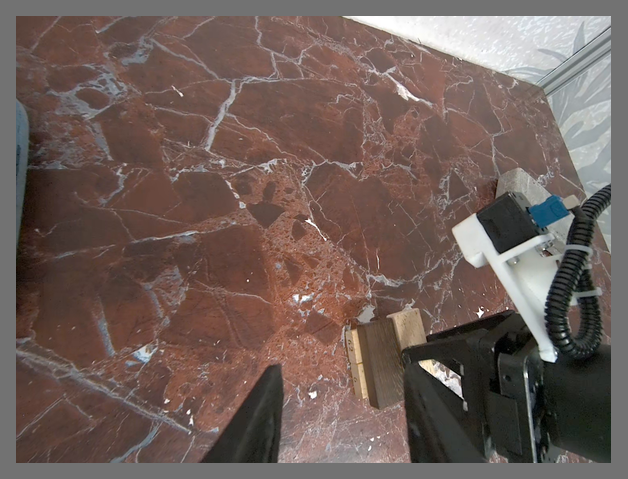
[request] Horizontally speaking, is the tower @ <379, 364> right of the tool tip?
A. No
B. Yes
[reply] B.
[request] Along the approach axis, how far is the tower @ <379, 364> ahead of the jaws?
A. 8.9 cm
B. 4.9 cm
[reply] A.
